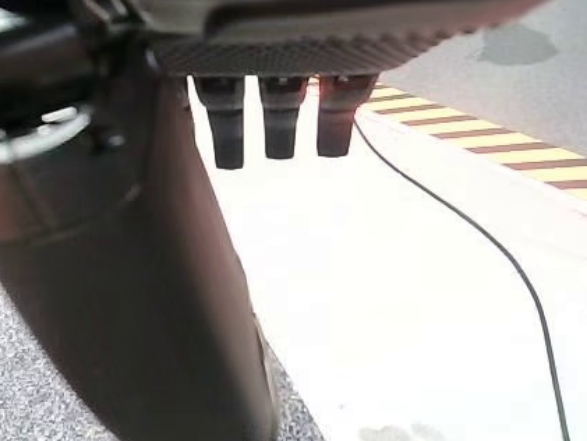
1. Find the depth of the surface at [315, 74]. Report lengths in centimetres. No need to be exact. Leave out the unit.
8
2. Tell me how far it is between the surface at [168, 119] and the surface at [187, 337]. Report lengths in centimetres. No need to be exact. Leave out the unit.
4
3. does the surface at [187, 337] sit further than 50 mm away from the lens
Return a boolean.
true
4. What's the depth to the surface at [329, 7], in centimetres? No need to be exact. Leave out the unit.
5
